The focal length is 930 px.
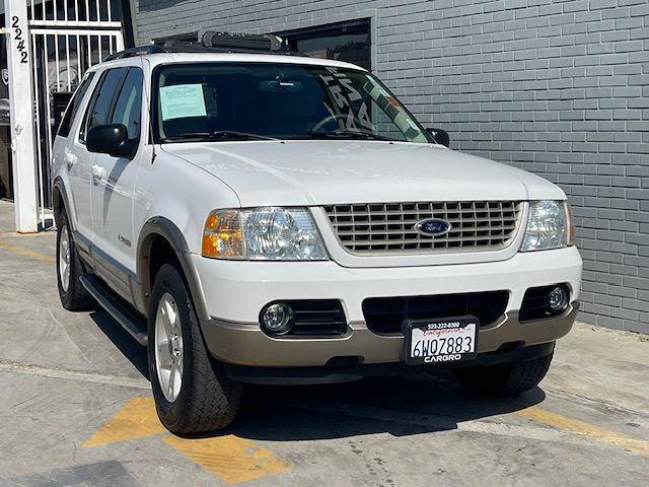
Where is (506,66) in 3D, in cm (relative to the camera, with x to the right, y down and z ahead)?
(152, -148, 776)

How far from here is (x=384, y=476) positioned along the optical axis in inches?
163

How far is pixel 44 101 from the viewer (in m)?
14.1

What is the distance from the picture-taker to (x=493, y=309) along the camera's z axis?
14.3ft

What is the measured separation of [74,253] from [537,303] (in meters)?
3.80

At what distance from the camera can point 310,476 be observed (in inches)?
162

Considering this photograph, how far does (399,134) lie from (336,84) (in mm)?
515

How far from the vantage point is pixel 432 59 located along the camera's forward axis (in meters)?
8.54

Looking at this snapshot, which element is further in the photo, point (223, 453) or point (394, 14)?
point (394, 14)

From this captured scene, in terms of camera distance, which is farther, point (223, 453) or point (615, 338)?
point (615, 338)

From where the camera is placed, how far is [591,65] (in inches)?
278

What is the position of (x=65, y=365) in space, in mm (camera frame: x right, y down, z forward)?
(-1653, 780, 5914)

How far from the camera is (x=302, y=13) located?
33.7 feet

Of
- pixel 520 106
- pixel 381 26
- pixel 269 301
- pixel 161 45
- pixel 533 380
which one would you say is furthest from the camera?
pixel 381 26

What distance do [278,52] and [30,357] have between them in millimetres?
2623

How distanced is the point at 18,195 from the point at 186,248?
28.1 feet

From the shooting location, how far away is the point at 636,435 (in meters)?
4.80

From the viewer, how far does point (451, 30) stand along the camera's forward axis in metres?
8.27

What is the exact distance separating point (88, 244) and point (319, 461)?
2664 mm

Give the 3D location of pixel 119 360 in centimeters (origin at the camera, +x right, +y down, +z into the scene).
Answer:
(-133, 76, 602)

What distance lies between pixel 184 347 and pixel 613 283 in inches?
156

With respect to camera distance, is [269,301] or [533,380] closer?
[269,301]

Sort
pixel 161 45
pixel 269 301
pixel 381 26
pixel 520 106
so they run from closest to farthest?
pixel 269 301 < pixel 161 45 < pixel 520 106 < pixel 381 26
